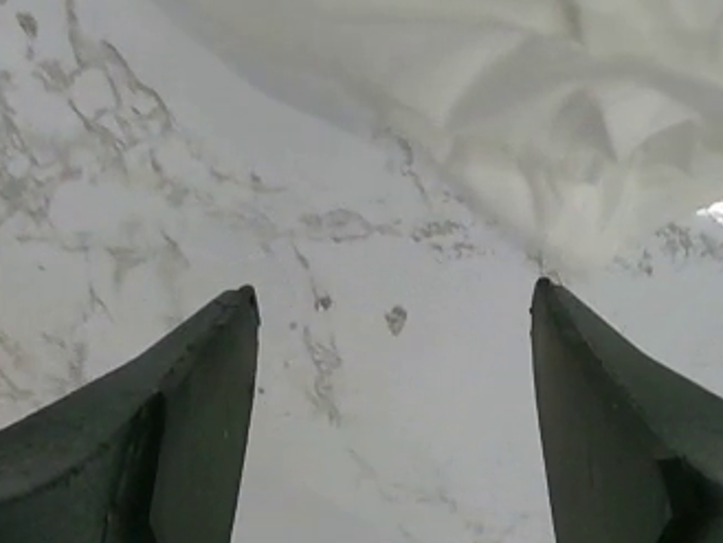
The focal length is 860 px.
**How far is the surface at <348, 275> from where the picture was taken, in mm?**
That's 285 mm.

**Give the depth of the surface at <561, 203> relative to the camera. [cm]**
Roughly 25.8 cm from the viewpoint.

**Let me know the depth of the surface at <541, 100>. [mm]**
245 mm or so.

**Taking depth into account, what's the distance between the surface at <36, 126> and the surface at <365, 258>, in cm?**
I'd say 11.6 cm.

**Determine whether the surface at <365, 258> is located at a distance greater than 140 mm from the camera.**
Yes.

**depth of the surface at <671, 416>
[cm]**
Roughly 8.7 cm from the viewpoint.

